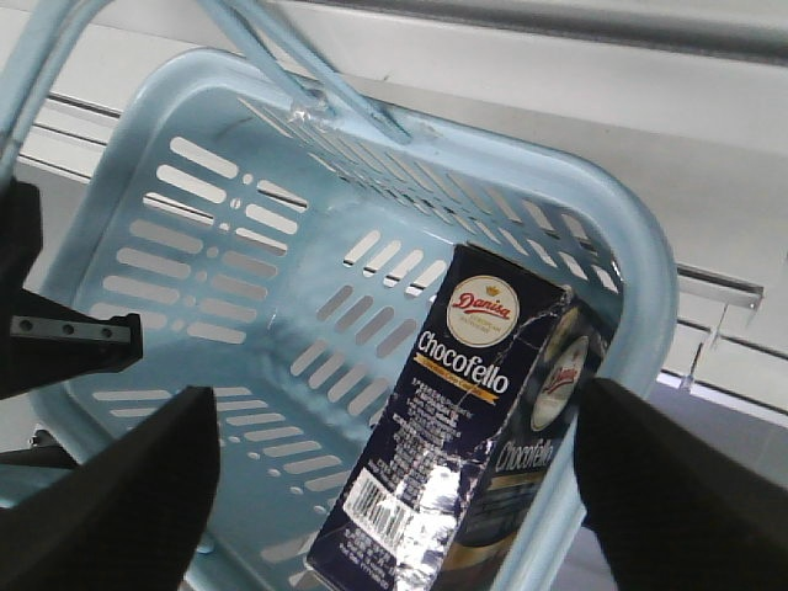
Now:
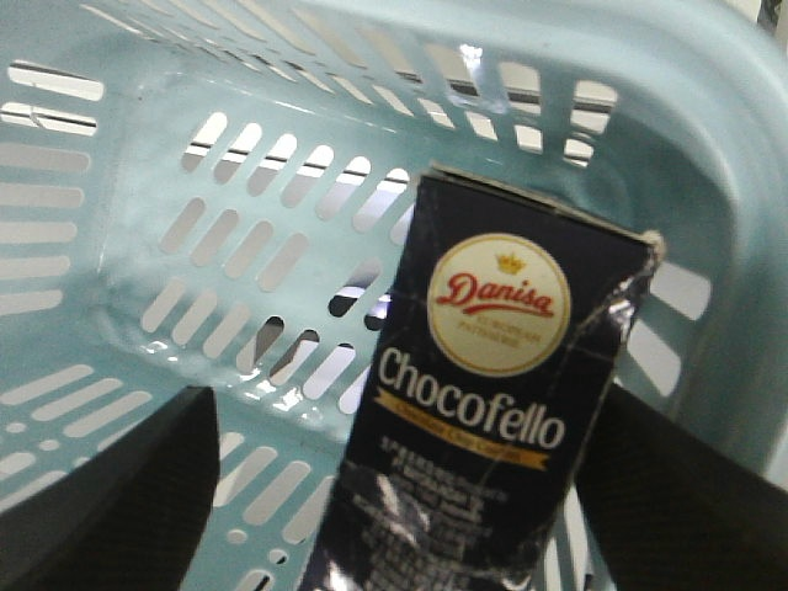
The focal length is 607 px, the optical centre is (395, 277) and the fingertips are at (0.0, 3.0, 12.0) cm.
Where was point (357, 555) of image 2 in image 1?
[389, 447]
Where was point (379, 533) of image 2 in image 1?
[403, 434]
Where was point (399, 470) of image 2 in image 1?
[418, 396]
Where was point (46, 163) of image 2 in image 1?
[261, 246]
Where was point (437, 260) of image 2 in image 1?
[456, 285]
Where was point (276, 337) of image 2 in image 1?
[379, 393]
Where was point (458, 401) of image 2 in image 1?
[453, 358]
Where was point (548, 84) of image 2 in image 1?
[551, 216]
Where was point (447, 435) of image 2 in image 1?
[445, 376]
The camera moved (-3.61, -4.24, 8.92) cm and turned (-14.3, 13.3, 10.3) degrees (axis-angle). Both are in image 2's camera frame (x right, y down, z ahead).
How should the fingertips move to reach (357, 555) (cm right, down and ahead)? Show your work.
Match in image 1: (389, 447)
Lens distortion: small
Without the rotation = (389, 447) rotated by (14.3, -13.3, -10.3) degrees = (265, 305)
Parallax in y = 305 − 555 = -250 px
Pixels from centre = 305 − 277 = 28 px
Depth = (focal length × move down − pixels from centre × move ahead) / parallax = (607 × (-4.24) − 28 × 8.92) / (-250) = (-2573.68 − 249.76) / (-250) = -2823.44 / (-250) = 11.3 cm
Right of the camera = (x − centre x) × depth / focal length = (357 − 395) × 11.3 / 607 = -0.7 cm
Down from the camera = (y − centre y) × depth / focal length = (555 − 277) × 11.3 / 607 = 5.2 cm
From the fingertips = (right, down, depth) − fingertips = (-0.7, 5.2, 11.3) − (0.0, 3.0, 12.0) = (-0.7, 2.2, -0.7) cm
Is that point where the fingertips would close? maybe
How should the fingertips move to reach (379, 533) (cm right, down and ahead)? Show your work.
Match in image 1: (403, 434)
Lens distortion: small
Without the rotation = (403, 434) rotated by (14.3, -13.3, -10.3) degrees = (276, 290)
Parallax in y = 290 − 533 = -243 px
Pixels from centre = 290 − 277 = 13 px
Depth = (focal length × move down − pixels from centre × move ahead) / parallax = (607 × (-4.24) − 13 × 8.92) / (-243) = (-2573.68 − 115.96) / (-243) = -2689.64 / (-243) = 11.1 cm
Right of the camera = (x − centre x) × depth / focal length = (379 − 395) × 11.1 / 607 = -0.3 cm
Down from the camera = (y − centre y) × depth / focal length = (533 − 277) × 11.1 / 607 = 4.7 cm
From the fingertips = (right, down, depth) − fingertips = (-0.3, 4.7, 11.1) − (0.0, 3.0, 12.0) = (-0.3, 1.7, -0.9) cm
Is that point where the fingertips would close? maybe
